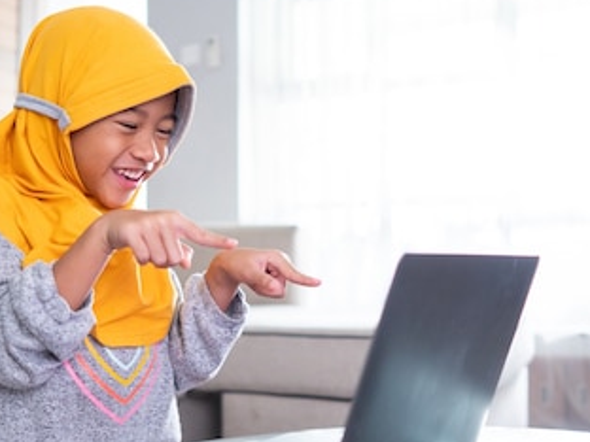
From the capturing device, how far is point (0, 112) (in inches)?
157

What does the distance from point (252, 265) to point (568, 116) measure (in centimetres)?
221

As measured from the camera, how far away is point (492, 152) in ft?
9.42

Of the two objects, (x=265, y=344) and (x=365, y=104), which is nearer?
(x=265, y=344)

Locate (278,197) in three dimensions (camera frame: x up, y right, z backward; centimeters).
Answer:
(10, -7, -328)

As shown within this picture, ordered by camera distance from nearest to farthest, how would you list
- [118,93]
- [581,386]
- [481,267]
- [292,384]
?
[481,267] → [118,93] → [292,384] → [581,386]

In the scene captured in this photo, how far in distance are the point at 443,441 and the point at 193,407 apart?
145 cm

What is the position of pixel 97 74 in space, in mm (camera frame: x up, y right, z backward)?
(158, -213, -870)

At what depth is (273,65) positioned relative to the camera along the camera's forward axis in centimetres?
334

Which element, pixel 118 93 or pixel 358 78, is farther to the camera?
pixel 358 78

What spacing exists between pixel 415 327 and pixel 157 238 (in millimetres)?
259

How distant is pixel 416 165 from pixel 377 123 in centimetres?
23

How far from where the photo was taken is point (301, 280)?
0.73 meters

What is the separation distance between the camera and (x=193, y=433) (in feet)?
6.51

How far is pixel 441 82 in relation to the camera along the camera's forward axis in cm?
298

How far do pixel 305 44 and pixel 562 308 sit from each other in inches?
56.7

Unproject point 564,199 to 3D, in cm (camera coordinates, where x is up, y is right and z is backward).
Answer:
(7, 92, -275)

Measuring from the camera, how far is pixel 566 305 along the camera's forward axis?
107 inches

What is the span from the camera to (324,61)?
10.5ft

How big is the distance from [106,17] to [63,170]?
0.19 metres

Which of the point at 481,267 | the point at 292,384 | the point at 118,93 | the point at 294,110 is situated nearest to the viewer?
the point at 481,267

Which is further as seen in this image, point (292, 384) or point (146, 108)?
point (292, 384)

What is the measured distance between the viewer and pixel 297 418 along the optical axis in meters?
1.81
